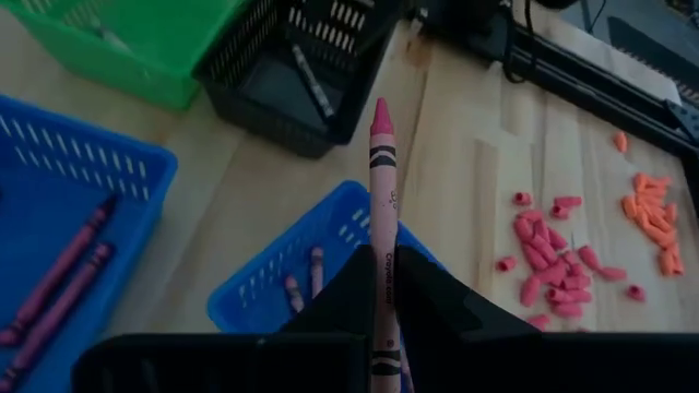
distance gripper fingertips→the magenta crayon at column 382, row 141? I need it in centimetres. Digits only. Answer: 3.7
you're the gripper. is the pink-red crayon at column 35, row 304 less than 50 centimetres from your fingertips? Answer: yes
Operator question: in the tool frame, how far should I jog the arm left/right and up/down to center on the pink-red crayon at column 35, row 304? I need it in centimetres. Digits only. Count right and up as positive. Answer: -17.6, -6.0
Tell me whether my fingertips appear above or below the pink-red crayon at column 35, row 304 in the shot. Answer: above
